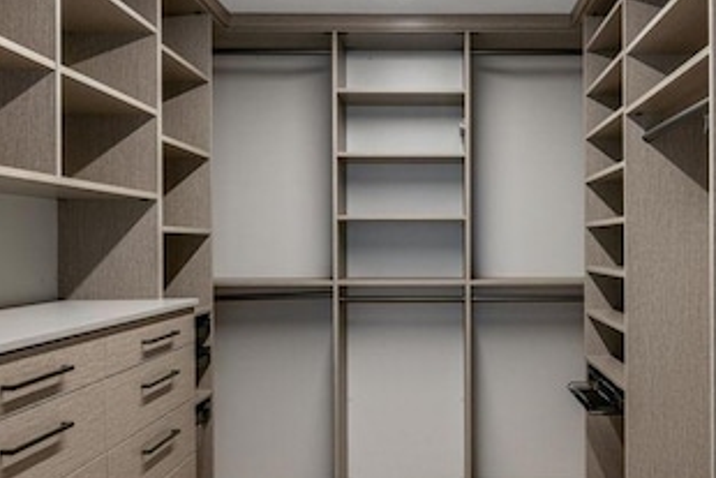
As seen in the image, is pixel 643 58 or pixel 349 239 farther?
pixel 349 239

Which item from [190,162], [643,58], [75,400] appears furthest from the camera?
[190,162]

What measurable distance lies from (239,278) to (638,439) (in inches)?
79.8

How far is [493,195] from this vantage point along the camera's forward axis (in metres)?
3.88

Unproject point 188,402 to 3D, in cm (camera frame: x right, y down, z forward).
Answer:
(-52, 51, 266)

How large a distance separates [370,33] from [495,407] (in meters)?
1.82

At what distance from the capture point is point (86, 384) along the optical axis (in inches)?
75.6

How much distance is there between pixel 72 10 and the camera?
8.45 ft

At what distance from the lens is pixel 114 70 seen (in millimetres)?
2849

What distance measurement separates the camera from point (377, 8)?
3460mm

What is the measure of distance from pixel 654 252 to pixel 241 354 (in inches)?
86.1

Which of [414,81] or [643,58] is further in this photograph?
[414,81]

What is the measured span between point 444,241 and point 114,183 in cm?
155

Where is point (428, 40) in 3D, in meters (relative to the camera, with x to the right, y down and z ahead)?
(0.33, -0.91, 3.74)

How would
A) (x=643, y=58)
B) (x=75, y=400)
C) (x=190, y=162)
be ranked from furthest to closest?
(x=190, y=162) > (x=643, y=58) > (x=75, y=400)

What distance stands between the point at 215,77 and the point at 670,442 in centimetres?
267

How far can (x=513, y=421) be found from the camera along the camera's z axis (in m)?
3.83

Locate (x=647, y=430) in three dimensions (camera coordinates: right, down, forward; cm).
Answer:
(90, 60, 245)

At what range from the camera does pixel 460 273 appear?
3.82 metres

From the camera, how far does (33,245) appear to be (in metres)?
2.70

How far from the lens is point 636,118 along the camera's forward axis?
8.49 ft

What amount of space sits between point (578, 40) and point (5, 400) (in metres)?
2.91

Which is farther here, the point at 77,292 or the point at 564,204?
the point at 564,204
